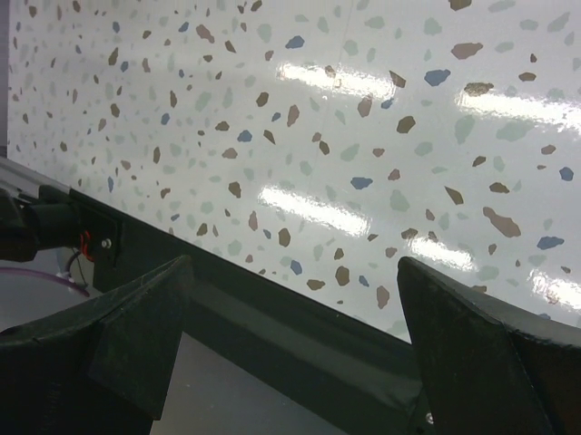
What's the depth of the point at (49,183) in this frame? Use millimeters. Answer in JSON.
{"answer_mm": 560}
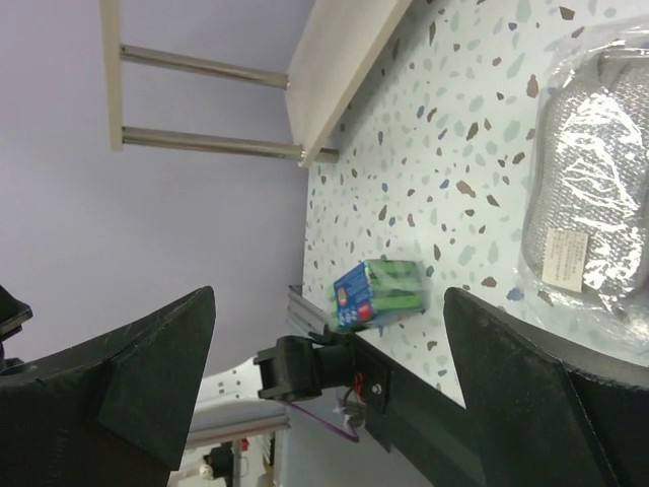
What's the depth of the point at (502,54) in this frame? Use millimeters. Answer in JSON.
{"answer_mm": 380}
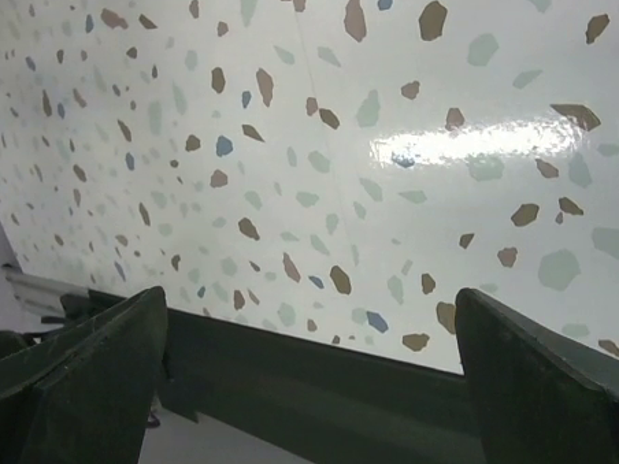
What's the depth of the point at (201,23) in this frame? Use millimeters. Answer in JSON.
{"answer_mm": 312}
